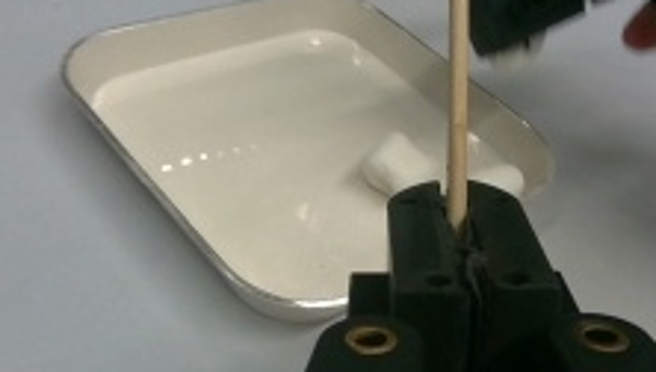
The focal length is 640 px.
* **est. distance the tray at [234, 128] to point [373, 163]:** 60 millimeters
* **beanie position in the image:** beanie not visible
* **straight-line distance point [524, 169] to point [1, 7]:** 233 millimeters
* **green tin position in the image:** no green tin visible
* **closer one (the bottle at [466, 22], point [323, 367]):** no bottle in this image
